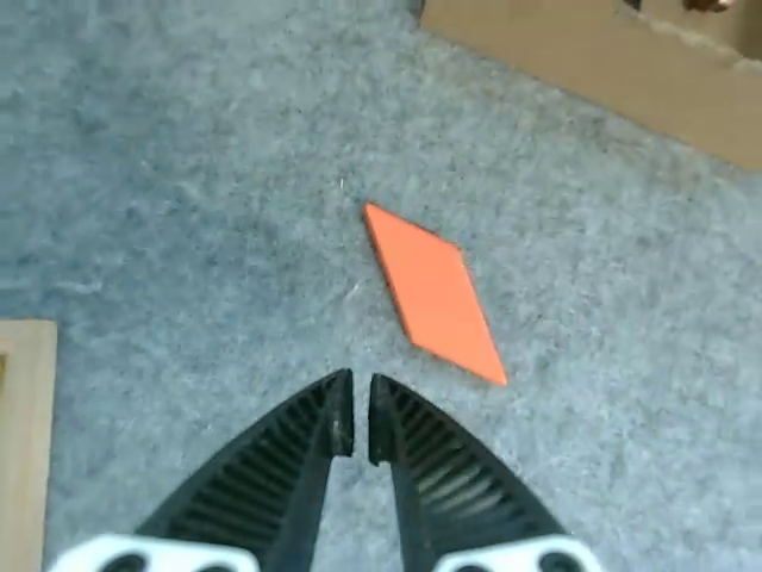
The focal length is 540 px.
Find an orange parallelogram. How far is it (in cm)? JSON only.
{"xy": [435, 292], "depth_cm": 17.8}
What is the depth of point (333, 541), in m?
0.168
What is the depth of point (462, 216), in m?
0.191
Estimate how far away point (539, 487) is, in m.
0.181
